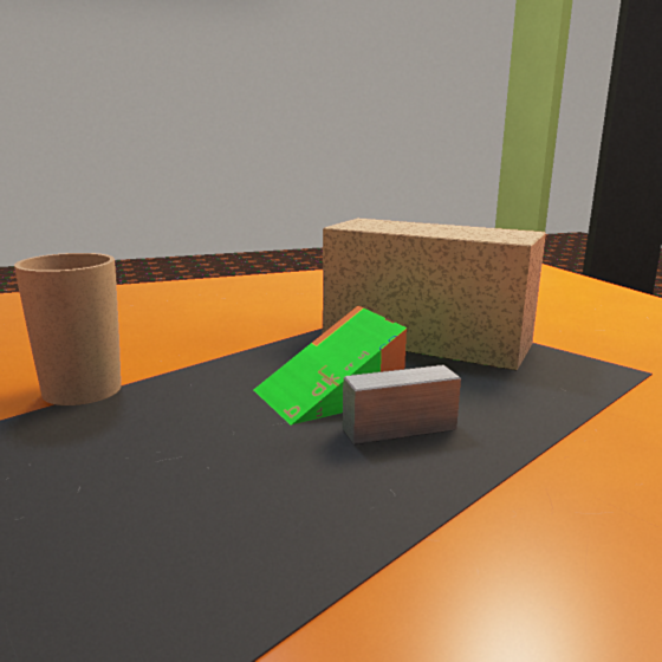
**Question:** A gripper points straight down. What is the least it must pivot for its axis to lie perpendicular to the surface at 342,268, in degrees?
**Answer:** 90

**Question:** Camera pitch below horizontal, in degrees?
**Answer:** 18

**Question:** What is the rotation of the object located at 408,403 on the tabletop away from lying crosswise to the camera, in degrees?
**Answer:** 17

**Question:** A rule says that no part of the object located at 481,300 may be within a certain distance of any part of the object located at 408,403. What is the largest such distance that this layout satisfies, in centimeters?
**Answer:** 9.2

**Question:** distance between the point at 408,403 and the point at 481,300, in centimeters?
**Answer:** 12.9

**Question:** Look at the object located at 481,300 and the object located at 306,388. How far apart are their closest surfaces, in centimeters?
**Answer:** 4.8

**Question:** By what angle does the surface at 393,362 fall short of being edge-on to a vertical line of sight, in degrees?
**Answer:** 0

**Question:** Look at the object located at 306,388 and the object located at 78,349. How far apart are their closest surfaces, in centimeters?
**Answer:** 8.3

